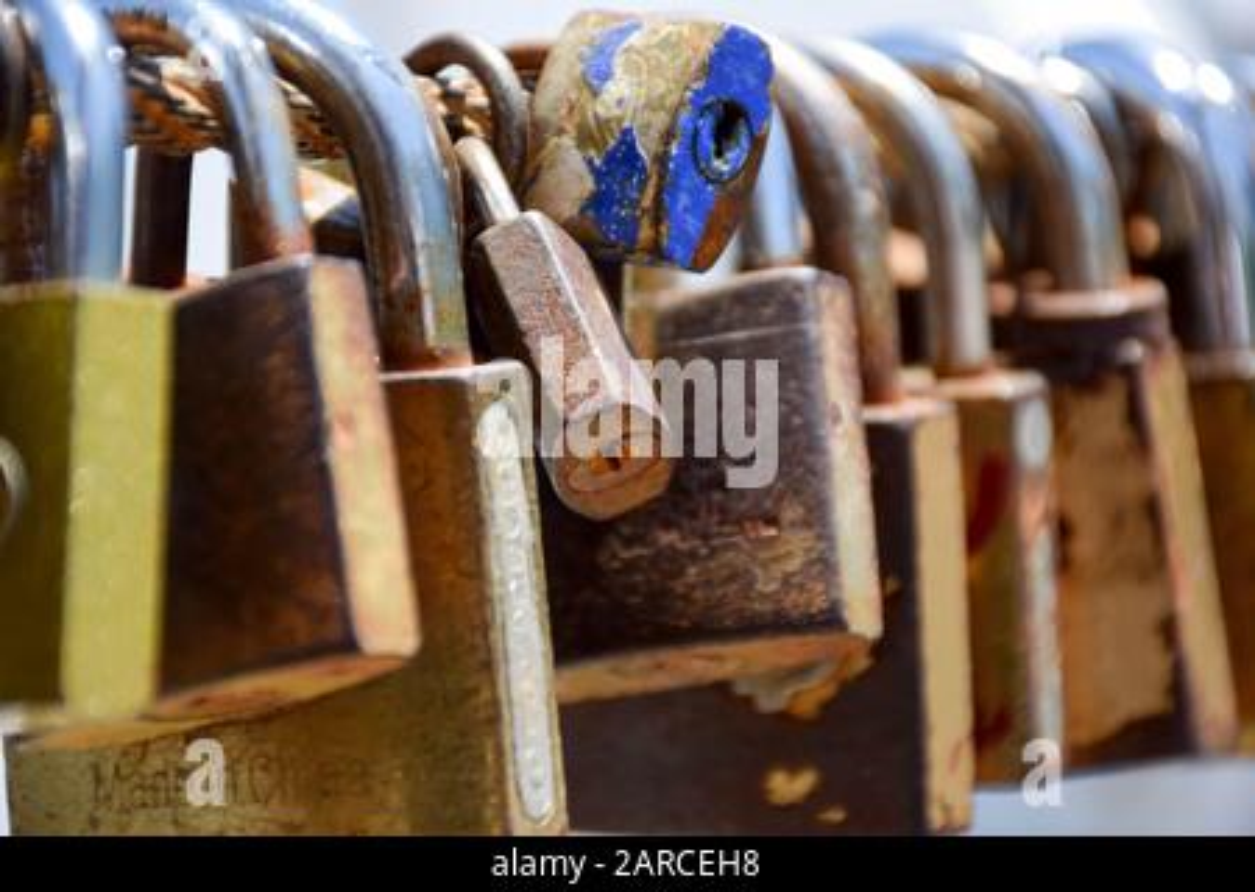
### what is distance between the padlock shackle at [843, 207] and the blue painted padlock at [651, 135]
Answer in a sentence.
The 3D distance between the padlock shackle at [843, 207] and the blue painted padlock at [651, 135] comes to 2.1 inches.

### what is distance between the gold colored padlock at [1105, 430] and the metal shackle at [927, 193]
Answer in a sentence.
The 3D distance between the gold colored padlock at [1105, 430] and the metal shackle at [927, 193] comes to 1.7 inches.

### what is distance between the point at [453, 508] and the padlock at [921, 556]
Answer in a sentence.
The 3D distance between the point at [453, 508] and the padlock at [921, 556] comes to 3.2 inches.

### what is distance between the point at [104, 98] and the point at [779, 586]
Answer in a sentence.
The 3D distance between the point at [104, 98] and the point at [779, 586] comes to 3.4 inches.

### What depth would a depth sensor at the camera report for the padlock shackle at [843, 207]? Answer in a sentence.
The depth of the padlock shackle at [843, 207] is 17.3 inches.

